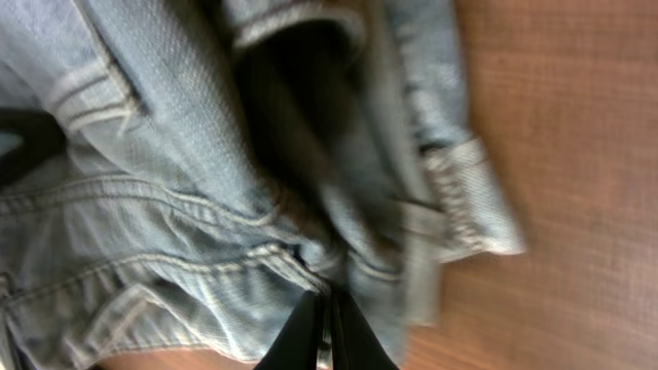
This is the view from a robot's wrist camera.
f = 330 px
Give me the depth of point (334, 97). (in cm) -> 8.9 centimeters.
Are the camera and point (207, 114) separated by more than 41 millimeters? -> Yes.
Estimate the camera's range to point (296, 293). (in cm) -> 11.5 centimeters.
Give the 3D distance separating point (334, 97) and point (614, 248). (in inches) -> 3.1 inches.
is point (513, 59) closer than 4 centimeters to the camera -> No.
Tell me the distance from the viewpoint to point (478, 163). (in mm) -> 85 millimeters.
